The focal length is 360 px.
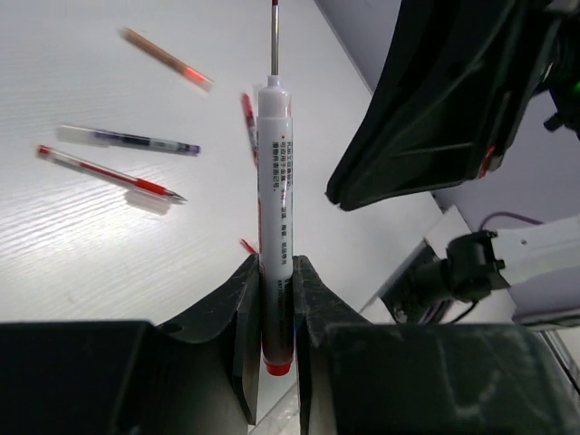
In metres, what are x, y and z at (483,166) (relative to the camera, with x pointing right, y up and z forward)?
(0.107, 0.032, 0.198)

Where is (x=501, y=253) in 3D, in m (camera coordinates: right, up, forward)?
(0.274, -0.040, 0.461)

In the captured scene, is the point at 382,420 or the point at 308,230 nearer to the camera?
the point at 382,420

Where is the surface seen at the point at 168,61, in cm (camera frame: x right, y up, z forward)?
(-15.5, 20.2, 44.0)

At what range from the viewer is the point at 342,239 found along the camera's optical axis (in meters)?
0.52

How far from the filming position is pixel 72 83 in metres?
0.35

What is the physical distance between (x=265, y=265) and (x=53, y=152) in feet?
0.98

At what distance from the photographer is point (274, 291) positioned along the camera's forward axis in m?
0.12

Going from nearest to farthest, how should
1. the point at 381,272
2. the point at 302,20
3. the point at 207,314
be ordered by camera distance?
the point at 207,314, the point at 381,272, the point at 302,20

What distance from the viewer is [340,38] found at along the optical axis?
770mm

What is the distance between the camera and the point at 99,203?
1.076 ft

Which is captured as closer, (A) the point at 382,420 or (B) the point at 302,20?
(A) the point at 382,420

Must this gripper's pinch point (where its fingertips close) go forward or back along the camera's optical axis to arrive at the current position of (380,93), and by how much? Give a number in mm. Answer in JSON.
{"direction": "forward", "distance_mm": 32}

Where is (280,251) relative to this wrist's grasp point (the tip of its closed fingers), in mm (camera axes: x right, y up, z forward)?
(2, 7, -36)

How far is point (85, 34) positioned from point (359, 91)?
1.664 feet

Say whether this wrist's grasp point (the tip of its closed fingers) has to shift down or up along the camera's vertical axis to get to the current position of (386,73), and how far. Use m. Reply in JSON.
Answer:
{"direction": "up", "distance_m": 0.093}

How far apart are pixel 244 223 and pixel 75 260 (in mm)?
181

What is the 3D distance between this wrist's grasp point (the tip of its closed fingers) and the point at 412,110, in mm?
96

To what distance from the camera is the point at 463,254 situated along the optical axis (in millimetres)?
494

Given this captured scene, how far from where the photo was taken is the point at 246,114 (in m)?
0.49

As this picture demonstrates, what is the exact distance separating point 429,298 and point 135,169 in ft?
1.49

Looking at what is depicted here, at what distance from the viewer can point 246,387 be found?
0.09m

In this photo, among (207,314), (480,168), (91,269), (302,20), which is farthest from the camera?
(302,20)

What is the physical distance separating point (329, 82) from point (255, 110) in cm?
22.9

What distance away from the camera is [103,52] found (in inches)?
15.35

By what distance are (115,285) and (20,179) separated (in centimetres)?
11.8

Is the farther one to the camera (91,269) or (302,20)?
(302,20)
